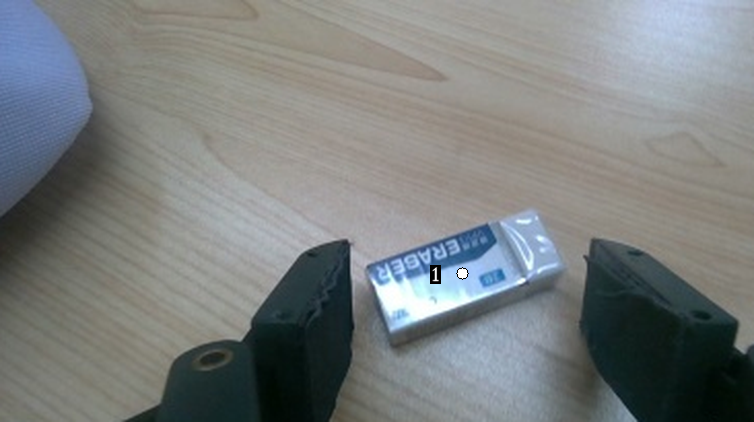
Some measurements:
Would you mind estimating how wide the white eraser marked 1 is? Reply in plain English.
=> roughly 0.8 in
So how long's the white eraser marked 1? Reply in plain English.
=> I make the white eraser marked 1 about 1.7 in.
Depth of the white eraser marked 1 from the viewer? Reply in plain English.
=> About 4.1 in from the camera.
